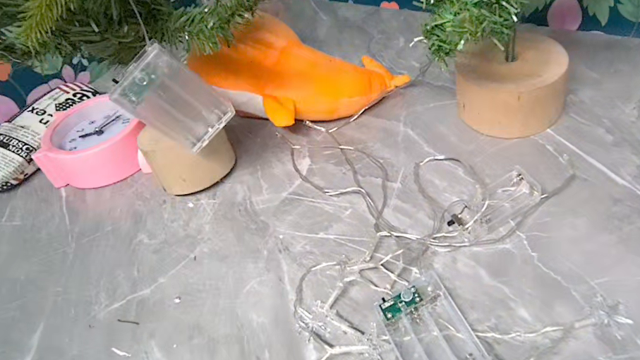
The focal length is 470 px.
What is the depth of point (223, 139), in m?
0.479
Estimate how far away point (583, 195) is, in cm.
40.3
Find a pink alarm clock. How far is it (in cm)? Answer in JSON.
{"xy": [89, 145], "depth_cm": 50.0}
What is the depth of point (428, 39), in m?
0.377
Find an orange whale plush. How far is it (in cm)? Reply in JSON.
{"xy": [286, 82], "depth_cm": 47.3}
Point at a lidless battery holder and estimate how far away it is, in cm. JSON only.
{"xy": [442, 354], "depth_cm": 32.4}
